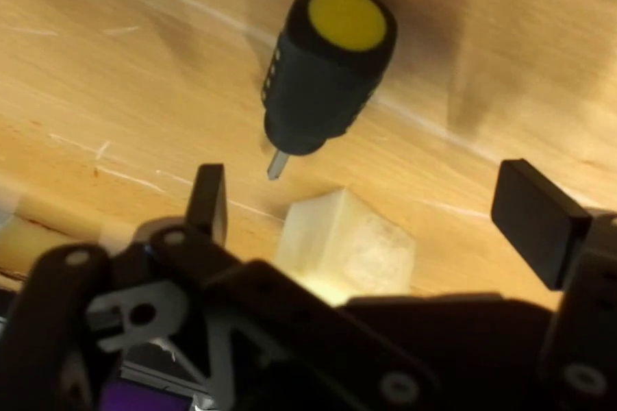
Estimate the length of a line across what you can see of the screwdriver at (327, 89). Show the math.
Actual size ≈ 3.2 cm
Edges: (269, 65), (365, 105)
Apparent size = √((365 − 269)² + (105 − 65)²) = 104 px
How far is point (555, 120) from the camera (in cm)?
17.0
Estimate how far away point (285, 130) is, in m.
0.17
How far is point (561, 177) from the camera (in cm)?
19.2
